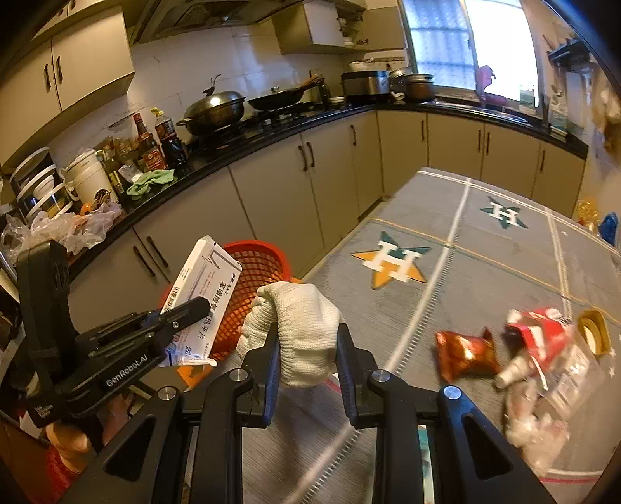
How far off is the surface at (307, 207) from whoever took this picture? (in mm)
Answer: 1147 mm
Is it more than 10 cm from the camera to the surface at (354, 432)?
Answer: Yes
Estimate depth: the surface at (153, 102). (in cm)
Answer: 77.8 cm
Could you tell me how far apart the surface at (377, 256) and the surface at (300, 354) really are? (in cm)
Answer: 23.0 cm
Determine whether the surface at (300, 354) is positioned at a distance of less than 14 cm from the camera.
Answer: Yes
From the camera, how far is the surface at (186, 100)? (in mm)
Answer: 906 mm
